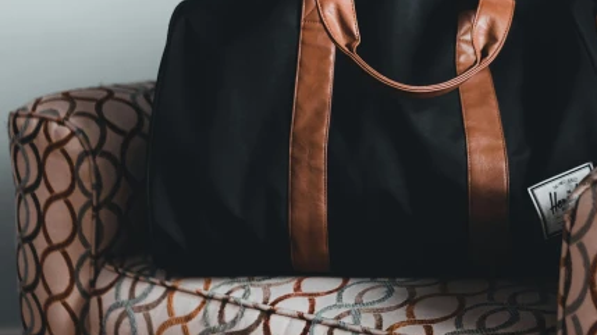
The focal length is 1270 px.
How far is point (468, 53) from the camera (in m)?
1.29
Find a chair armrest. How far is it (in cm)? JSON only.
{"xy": [67, 259], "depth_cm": 135.9}
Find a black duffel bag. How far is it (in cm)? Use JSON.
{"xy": [379, 117], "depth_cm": 126.8}
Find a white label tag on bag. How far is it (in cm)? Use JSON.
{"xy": [557, 198], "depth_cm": 124.5}
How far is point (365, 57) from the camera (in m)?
1.30
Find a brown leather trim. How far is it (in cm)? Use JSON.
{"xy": [311, 145], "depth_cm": 127.3}
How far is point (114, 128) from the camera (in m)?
1.43
